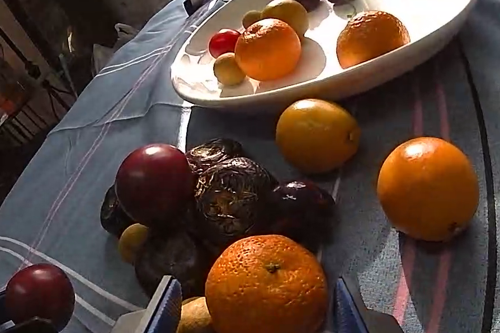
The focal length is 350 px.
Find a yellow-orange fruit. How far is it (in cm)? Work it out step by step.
Pixel: (316, 136)
Edge pixels: (288, 107), (344, 163)
Span in the image = sqrt((344 - 288)**2 + (163 - 107)**2) = 79 px
Real span ~ 3.7 cm
Distance = focal length * real span / span in the image = 350 * 3.7 / 79 = 16.4 cm
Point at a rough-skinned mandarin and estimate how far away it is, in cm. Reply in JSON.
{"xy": [266, 294], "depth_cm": 10.6}
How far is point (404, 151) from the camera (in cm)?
11.4
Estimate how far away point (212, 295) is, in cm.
11.4
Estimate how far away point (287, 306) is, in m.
0.105
